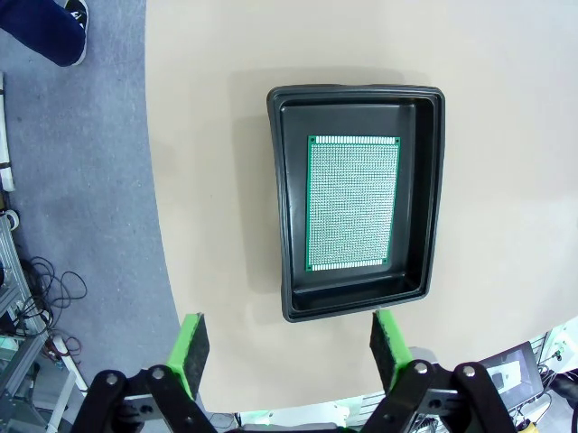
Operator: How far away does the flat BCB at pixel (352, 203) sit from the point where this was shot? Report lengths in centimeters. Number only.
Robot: 27
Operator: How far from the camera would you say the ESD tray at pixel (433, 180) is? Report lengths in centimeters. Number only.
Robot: 25
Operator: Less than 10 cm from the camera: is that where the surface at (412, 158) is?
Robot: no
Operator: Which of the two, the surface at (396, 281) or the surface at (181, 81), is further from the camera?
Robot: surface at (396, 281)
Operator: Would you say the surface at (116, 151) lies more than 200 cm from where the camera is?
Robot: no
